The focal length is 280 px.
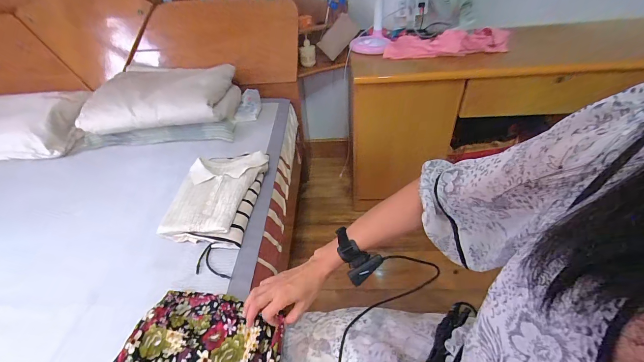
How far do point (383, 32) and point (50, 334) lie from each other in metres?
1.390

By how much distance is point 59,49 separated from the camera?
4.076 ft

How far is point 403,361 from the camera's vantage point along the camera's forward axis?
0.474 m

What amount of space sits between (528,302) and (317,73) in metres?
1.276

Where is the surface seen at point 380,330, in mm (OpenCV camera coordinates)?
(109, 278, 524)

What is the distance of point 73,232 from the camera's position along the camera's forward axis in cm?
75.9

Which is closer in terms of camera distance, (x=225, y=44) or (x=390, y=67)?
(x=390, y=67)

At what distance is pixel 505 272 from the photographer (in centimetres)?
25.6

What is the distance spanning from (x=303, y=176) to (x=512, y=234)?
4.400ft

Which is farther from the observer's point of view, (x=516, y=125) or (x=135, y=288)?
(x=516, y=125)

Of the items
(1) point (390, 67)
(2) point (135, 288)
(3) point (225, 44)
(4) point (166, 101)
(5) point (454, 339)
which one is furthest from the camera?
(3) point (225, 44)

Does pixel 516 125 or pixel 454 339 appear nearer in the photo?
pixel 454 339

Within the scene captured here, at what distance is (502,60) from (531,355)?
111.3cm

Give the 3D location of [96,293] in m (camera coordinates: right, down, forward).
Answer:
(-0.508, 0.254, 0.632)

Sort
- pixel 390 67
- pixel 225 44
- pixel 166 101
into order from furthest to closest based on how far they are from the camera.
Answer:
pixel 225 44
pixel 390 67
pixel 166 101

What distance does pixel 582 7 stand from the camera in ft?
3.723

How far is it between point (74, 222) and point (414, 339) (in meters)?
0.916

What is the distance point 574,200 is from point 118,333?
75.4 cm

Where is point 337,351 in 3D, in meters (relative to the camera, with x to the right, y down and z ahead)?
(0.028, 0.311, 0.512)

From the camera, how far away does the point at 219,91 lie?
107.2 centimetres

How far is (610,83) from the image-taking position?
92.1 cm

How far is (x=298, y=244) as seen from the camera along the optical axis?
1290mm

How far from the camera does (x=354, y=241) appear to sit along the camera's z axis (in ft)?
1.626
